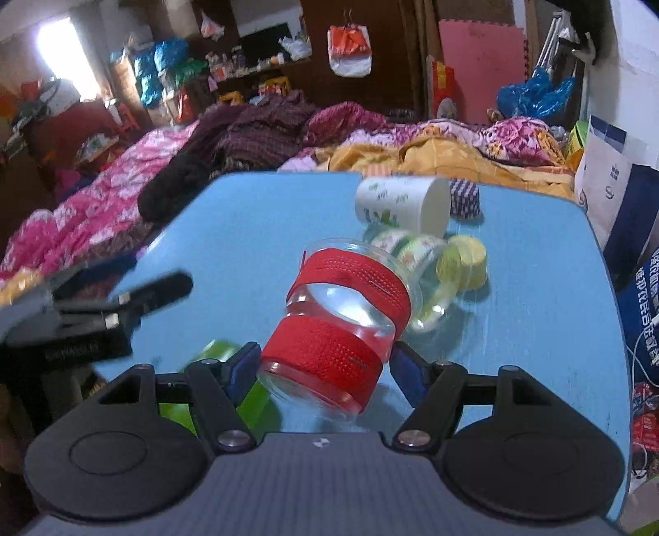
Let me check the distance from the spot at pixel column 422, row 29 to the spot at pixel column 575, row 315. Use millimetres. roughly 2627 mm
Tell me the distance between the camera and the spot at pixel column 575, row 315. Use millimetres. 207 mm or so.
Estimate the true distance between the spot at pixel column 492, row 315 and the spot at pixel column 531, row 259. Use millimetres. I'd say 89 mm.
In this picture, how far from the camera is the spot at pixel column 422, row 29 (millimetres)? 1784 mm or so.
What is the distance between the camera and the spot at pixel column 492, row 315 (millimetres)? It's about 231 mm away.
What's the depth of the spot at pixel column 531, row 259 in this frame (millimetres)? 260 mm from the camera.
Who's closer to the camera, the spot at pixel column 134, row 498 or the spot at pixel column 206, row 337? Going with the spot at pixel column 134, row 498.
